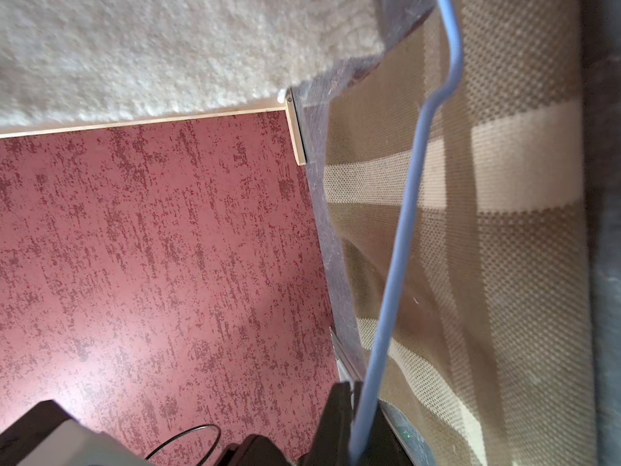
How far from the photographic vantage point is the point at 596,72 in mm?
86

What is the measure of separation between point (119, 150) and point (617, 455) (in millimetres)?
679

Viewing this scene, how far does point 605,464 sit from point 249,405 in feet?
2.200

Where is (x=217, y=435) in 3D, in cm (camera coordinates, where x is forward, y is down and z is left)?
(65.7, 39.3, 18.8)

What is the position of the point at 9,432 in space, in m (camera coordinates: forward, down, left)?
(0.125, 0.068, 0.108)

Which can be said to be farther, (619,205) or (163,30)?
(163,30)

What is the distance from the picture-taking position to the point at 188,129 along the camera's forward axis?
0.582m

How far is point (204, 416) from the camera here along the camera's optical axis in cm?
65.8

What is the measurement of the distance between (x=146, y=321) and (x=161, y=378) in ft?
0.374

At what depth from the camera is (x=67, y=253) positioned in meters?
0.570

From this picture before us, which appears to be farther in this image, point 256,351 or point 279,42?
point 256,351

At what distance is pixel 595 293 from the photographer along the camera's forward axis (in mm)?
102

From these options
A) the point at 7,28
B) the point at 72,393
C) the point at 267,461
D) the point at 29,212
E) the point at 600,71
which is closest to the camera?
the point at 600,71

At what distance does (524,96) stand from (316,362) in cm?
68.9

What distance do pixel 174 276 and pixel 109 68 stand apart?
0.529 meters

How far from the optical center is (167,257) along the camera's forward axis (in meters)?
0.603

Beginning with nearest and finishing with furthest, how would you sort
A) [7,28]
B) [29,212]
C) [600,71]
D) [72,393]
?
1. [600,71]
2. [7,28]
3. [29,212]
4. [72,393]

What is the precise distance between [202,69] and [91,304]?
0.592 m

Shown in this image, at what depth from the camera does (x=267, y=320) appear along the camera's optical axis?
0.660m

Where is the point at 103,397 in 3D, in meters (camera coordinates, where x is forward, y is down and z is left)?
(0.613, 0.285, 0.378)

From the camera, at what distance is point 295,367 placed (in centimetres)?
68.8

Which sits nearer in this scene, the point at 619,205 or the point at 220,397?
the point at 619,205

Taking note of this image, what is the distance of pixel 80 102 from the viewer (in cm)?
13.4
